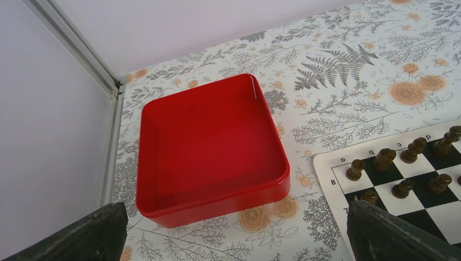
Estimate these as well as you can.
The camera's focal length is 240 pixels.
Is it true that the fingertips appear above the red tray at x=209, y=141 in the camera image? No
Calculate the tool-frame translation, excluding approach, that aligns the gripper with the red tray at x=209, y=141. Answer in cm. Left 4.0 cm / down 10.0 cm
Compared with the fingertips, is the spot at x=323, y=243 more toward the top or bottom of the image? Bottom
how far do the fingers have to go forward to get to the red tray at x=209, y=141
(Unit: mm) 254 mm
